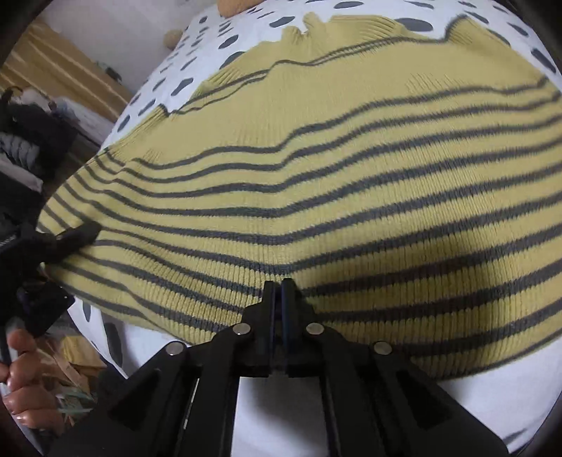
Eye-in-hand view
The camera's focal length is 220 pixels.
Report the depth value at the point at (429, 252).
Answer: 0.081 meters
What's the depth of the point at (228, 262) in this frame?
Answer: 0.129 meters
Depth check: is the point at (439, 196) in front of the point at (184, 328) from the camera's point of view? (Y/N)
Answer: Y
depth from camera for the point at (187, 250)
Answer: 0.145 meters
camera to the point at (185, 249) distance pls
Answer: 0.146 meters
What distance separates the point at (178, 260) from the camera?
Answer: 0.144 meters
